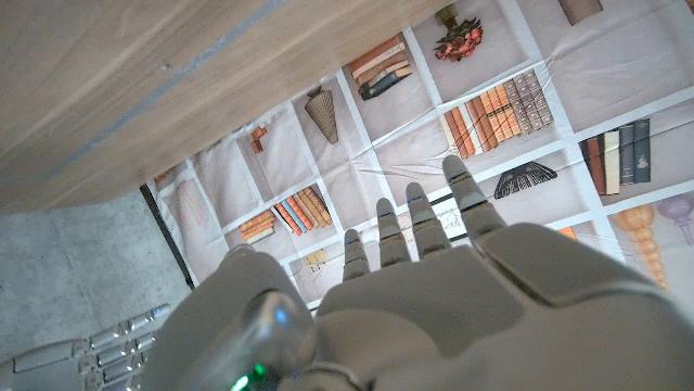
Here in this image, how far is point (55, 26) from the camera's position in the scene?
0.253 metres

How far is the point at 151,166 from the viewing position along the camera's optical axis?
675mm

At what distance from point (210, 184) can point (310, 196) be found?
0.334m

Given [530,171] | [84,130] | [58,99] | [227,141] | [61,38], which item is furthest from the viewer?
[227,141]

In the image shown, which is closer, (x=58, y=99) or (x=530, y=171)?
(x=58, y=99)

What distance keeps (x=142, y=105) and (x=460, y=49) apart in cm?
62.6

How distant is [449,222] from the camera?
1.827 ft

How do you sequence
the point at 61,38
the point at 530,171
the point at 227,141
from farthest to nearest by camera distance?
the point at 227,141 → the point at 530,171 → the point at 61,38

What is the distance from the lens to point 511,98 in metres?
0.493

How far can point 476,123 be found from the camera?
515 mm

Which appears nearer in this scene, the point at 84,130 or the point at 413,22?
the point at 84,130

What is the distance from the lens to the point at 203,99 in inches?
18.87

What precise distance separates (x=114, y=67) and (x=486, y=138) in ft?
2.124

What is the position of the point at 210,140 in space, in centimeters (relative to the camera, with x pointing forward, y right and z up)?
(67.7, -36.8, 15.8)

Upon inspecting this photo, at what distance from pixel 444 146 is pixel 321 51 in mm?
321

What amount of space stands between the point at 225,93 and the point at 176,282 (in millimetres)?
694

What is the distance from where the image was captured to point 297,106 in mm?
626

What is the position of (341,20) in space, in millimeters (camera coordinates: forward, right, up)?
(428, -1, 296)

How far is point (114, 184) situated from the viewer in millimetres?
683

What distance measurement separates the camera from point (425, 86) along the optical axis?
0.537 metres

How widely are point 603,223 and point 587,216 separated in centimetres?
2.9

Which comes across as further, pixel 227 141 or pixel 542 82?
pixel 227 141

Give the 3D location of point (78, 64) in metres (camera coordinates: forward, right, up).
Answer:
(0.304, -0.332, 0.159)
